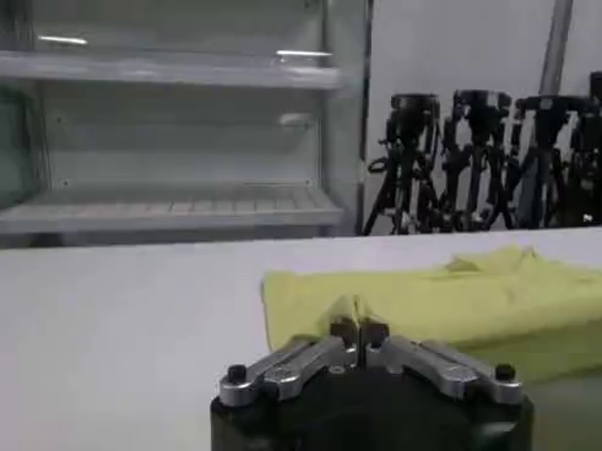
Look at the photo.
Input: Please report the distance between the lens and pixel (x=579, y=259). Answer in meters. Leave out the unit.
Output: 0.61
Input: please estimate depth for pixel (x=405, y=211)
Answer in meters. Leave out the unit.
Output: 1.28
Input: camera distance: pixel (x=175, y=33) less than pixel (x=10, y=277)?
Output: no
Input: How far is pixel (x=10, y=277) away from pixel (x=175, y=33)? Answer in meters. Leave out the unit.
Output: 1.07
